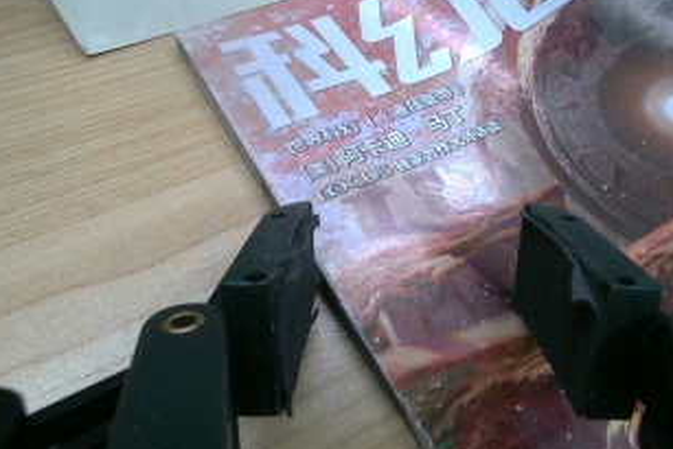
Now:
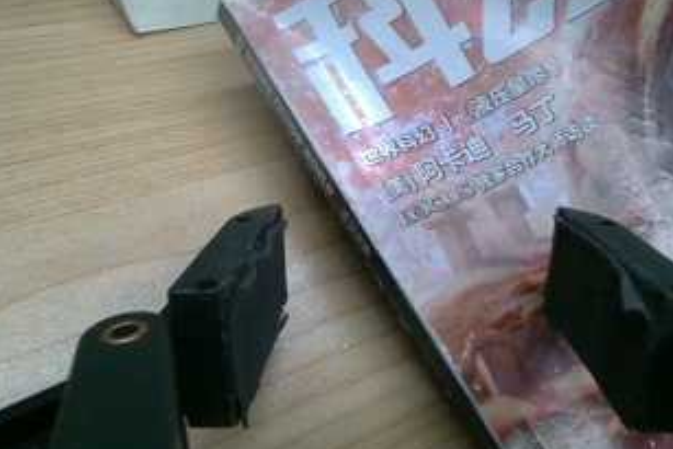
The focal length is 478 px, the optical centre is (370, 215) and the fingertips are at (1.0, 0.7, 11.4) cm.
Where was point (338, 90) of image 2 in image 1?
[271, 95]
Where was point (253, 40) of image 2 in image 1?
[199, 63]
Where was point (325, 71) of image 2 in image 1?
[261, 81]
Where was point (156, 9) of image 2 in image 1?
[107, 29]
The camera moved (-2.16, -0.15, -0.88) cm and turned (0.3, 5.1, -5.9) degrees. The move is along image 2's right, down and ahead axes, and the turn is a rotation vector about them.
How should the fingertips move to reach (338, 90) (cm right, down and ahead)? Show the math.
Same point in image 1: (271, 95)
Lens distortion: small
Corrected for the turn = (271, 95) rotated by (-0.3, -5.1, 5.9) degrees = (239, 83)
Disparity in x = 239 - 338 = -99 px
Pixels from centre = 239 - 370 = -131 px
Depth = (focal length * move right - pixels from centre * move ahead) / disparity = (478 * (-2.16) - (-131) * (-0.88)) / (-99) = (-1032.48 - 115.28) / (-99) = -1147.76 / (-99) = 11.6 cm
Right of the camera = (x - centre x) * depth / focal length = (338 - 370) * 11.6 / 478 = -0.8 cm
Down from the camera = (y - centre y) * depth / focal length = (90 - 215) * 11.6 / 478 = -3.0 cm
Offset = (right, down, depth) - fingertips = (-0.8, -3.0, 11.6) - (1.0, 0.7, 11.4) = (-1.8, -3.7, 0.2) cm
Would closing now pinch that exact spot? no
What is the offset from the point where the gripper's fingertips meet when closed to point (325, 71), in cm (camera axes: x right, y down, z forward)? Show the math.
Same point in image 1: (261, 81)
Lens distortion: small
Corrected for the turn = (261, 81) rotated by (-0.3, -5.1, 5.9) degrees = (230, 68)
Disparity in x = 230 - 325 = -95 px
Pixels from centre = 230 - 370 = -140 px
Depth = (focal length * move right - pixels from centre * move ahead) / disparity = (478 * (-2.16) - (-140) * (-0.88)) / (-95) = (-1032.48 - 123.2) / (-95) = -1155.68 / (-95) = 12.2 cm
Right of the camera = (x - centre x) * depth / focal length = (325 - 370) * 12.2 / 478 = -1.1 cm
Down from the camera = (y - centre y) * depth / focal length = (71 - 215) * 12.2 / 478 = -3.7 cm
Offset = (right, down, depth) - fingertips = (-1.1, -3.7, 12.2) - (1.0, 0.7, 11.4) = (-2.1, -4.4, 0.8) cm
Would closing now pinch that exact spot? no
